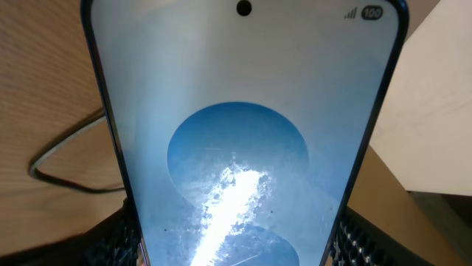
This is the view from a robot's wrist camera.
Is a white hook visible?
no
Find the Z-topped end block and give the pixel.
not in view
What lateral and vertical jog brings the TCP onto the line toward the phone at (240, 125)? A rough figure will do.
right: 0 cm, up: 4 cm
